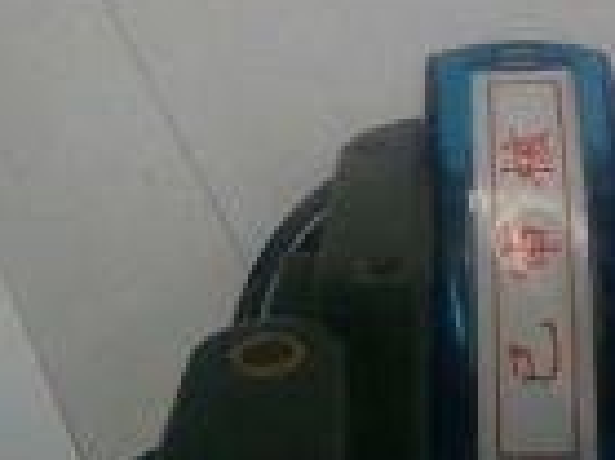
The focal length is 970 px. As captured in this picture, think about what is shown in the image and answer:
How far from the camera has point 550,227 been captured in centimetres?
8.9

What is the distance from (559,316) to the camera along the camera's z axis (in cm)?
8.7

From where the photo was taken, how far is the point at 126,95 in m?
0.171

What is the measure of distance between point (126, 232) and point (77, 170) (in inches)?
0.57

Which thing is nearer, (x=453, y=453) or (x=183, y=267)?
(x=453, y=453)

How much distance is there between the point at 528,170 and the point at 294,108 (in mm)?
81

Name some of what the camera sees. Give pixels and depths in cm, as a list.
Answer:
- blue stamp [533, 285]: 8.8 cm

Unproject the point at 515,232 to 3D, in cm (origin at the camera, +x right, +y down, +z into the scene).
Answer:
(2.0, 0.0, 8.9)

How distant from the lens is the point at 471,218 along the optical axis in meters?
0.091

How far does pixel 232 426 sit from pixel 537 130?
0.146 feet

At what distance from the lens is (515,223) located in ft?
0.294

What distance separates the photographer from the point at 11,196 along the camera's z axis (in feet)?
0.548

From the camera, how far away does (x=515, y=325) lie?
0.087m

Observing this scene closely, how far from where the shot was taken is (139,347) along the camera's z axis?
0.513 feet

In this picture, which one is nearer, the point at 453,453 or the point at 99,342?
the point at 453,453

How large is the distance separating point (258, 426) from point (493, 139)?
0.135ft

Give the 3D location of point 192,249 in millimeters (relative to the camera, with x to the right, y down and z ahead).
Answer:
(-18, 3, 161)
